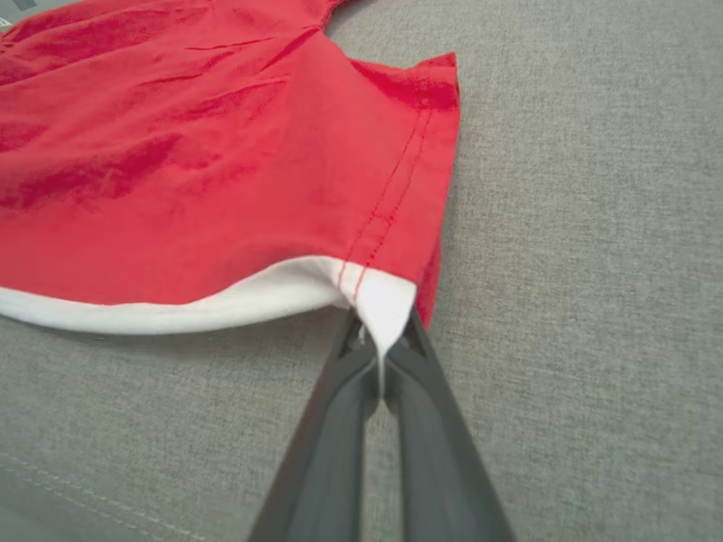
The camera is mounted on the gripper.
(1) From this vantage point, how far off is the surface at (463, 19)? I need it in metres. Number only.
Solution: 0.213
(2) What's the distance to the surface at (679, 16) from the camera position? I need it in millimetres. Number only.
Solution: 184
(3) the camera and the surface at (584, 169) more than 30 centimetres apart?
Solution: No
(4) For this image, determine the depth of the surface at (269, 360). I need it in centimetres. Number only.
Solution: 13.5
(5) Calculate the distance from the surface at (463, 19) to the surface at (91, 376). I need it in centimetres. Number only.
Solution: 24.5
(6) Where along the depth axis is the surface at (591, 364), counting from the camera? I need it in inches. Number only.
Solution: 4.4
